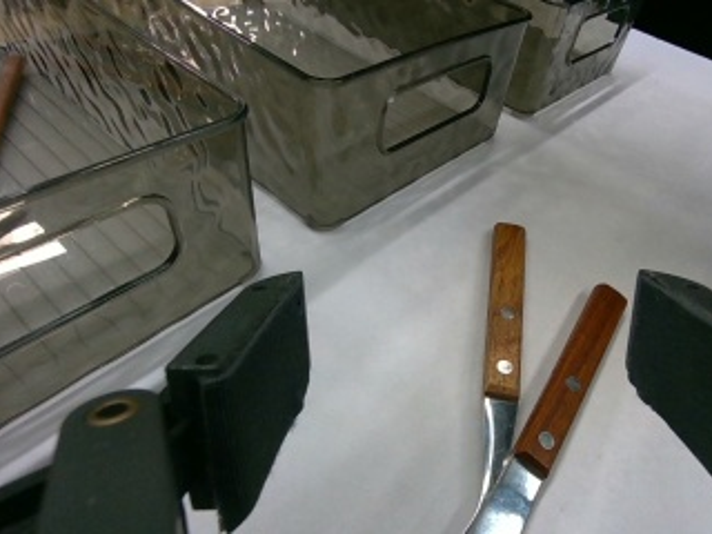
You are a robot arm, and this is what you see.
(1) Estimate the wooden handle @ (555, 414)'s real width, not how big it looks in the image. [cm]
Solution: Approx. 1.4 centimeters.
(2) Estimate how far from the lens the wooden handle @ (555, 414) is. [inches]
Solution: Approx. 6.7 inches.
